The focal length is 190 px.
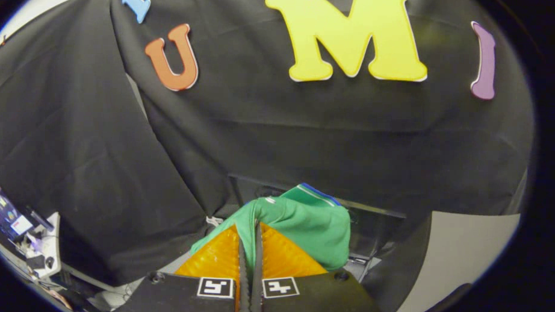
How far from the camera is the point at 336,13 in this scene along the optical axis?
12.49 inches

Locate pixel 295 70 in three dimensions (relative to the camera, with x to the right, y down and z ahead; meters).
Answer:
(0.054, -0.260, 0.474)

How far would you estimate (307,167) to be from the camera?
28.26 inches

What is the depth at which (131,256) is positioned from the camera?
925mm

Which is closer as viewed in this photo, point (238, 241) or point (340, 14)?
point (238, 241)

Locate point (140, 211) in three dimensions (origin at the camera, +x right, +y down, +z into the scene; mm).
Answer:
(-830, 416, 934)

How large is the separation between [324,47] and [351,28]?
0.315ft

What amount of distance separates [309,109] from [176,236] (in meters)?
1.295

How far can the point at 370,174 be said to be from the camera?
0.614 metres

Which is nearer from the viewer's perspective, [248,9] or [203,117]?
[248,9]

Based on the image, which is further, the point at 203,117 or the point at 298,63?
the point at 203,117

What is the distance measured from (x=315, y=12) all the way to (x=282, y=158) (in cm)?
57.9

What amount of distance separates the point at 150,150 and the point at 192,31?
0.729m

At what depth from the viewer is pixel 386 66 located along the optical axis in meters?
0.366

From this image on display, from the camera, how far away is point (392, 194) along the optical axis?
626 mm

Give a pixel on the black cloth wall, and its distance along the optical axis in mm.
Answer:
(102, 170), 724 mm

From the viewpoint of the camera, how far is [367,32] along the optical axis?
32.3cm

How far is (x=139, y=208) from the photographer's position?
923mm
